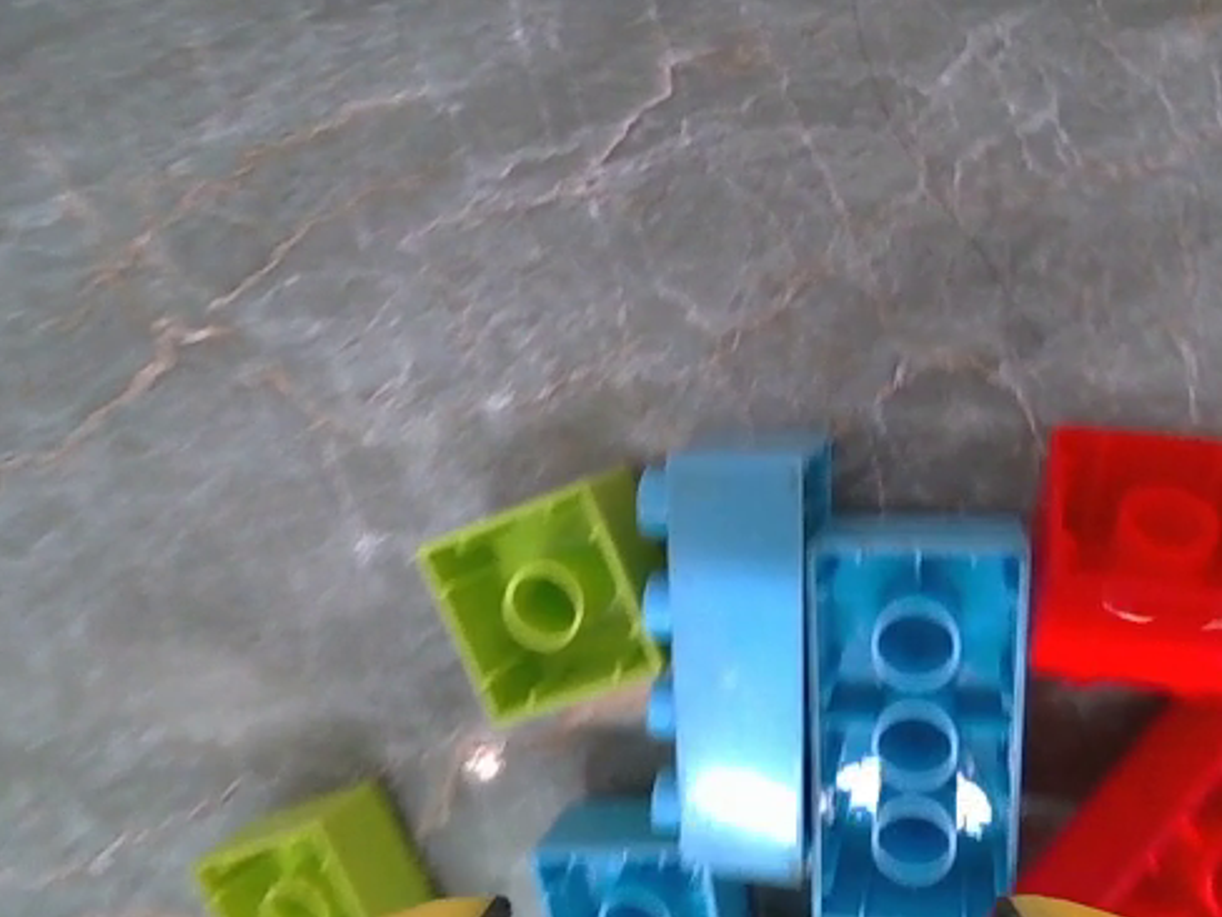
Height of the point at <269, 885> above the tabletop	19 millimetres
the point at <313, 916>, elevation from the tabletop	19 millimetres
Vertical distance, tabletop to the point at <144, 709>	0 millimetres
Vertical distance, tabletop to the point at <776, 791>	32 millimetres
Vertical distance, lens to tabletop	160 millimetres
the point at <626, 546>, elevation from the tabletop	21 millimetres
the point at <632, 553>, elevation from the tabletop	20 millimetres
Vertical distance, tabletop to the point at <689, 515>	31 millimetres
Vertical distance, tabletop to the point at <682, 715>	32 millimetres
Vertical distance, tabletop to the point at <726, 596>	32 millimetres
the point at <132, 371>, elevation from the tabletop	0 millimetres
